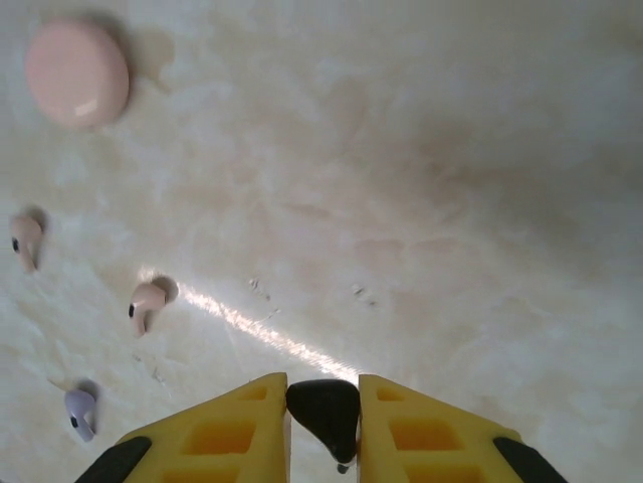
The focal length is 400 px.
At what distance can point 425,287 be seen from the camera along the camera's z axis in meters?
0.184

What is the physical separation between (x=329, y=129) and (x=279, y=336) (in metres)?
0.104

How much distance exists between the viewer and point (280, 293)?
0.197 metres

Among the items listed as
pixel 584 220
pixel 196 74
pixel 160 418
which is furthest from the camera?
pixel 160 418

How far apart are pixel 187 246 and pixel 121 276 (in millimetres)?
44

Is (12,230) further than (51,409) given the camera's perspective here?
No

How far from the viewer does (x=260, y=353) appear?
20.4cm

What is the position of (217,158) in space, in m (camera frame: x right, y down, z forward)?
(-0.051, -0.043, 0.193)

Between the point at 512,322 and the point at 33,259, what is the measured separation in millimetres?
255

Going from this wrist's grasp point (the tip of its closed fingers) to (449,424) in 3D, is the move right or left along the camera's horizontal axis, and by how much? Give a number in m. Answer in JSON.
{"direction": "right", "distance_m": 0.022}

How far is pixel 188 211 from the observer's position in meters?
0.200

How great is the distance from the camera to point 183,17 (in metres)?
0.186

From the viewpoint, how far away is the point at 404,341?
189mm

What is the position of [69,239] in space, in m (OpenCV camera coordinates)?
(-0.138, -0.003, 0.215)

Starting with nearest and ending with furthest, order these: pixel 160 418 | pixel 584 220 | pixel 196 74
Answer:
1. pixel 584 220
2. pixel 196 74
3. pixel 160 418

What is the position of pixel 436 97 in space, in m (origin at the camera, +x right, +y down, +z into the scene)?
(0.050, -0.064, 0.171)

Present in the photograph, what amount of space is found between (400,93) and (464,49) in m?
0.031

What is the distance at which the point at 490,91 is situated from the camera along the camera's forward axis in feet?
0.546

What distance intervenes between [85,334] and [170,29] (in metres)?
0.169

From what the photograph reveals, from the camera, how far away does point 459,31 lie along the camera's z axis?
16.5 cm

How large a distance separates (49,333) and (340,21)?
23.0cm

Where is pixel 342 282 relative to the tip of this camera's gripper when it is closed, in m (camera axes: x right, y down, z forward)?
(0.009, -0.018, 0.097)

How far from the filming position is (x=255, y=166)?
0.623 feet

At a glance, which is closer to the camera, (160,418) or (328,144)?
(328,144)

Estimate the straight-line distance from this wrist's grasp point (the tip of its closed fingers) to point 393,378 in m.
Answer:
0.110

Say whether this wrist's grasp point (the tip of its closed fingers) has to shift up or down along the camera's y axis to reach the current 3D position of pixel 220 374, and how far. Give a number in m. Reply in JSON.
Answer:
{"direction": "down", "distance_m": 0.033}

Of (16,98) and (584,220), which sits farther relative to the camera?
(16,98)
